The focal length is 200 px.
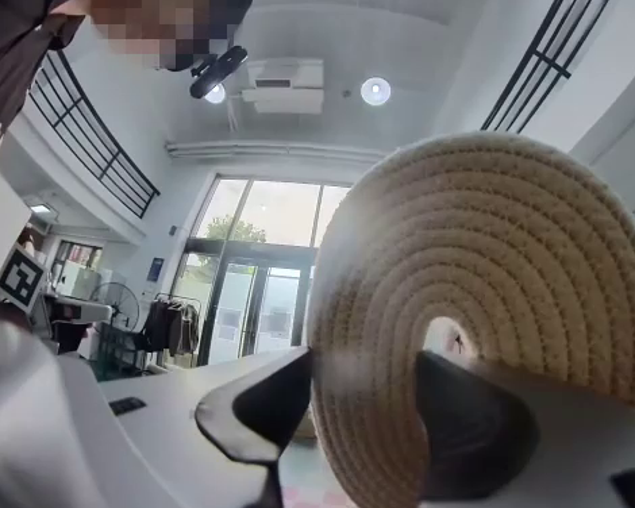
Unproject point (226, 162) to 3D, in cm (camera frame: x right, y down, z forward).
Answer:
(-217.7, -207.6, 450.5)

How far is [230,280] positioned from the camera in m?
3.701

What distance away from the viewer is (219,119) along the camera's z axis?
448.7cm

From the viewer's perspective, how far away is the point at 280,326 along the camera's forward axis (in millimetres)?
3331

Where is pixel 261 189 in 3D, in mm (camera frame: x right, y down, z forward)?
(-1294, -1433, 4568)

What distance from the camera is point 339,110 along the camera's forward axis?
13.323 feet

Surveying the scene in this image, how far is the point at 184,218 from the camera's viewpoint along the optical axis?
12.884 feet

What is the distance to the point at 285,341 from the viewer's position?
322.6 centimetres

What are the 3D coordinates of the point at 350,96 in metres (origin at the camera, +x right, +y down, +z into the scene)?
(0.563, -3.395, 3.718)

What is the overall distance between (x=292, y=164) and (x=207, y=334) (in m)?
3.679

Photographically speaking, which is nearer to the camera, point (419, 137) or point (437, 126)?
point (437, 126)

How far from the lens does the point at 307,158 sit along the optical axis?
430.6 centimetres

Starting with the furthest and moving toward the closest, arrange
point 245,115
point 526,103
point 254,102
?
1. point 245,115
2. point 254,102
3. point 526,103

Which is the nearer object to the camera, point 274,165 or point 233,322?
point 233,322

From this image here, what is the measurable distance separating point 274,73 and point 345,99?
1720 mm

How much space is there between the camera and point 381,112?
3.912m

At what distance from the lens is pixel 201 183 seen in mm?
4292

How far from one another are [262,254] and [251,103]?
11.297ft

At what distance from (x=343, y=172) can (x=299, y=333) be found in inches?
130.10

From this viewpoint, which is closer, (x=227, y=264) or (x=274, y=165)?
(x=227, y=264)

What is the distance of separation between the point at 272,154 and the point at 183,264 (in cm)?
289.1

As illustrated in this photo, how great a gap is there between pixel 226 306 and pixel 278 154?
3214mm

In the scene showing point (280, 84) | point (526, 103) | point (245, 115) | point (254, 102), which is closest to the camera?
point (526, 103)
